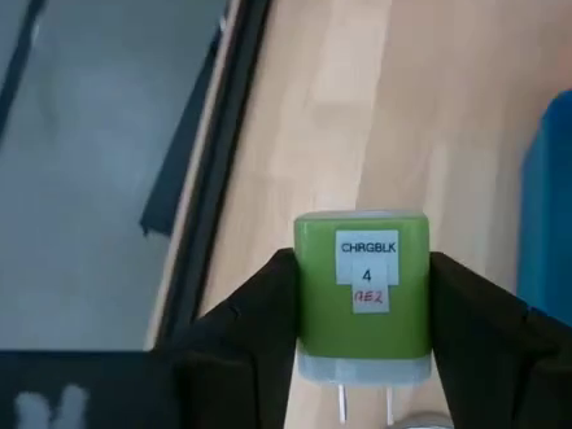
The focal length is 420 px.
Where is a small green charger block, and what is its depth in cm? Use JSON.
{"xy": [362, 249], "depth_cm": 9.1}
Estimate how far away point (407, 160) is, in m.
0.30
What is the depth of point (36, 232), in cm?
111.1
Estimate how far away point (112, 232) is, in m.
1.06
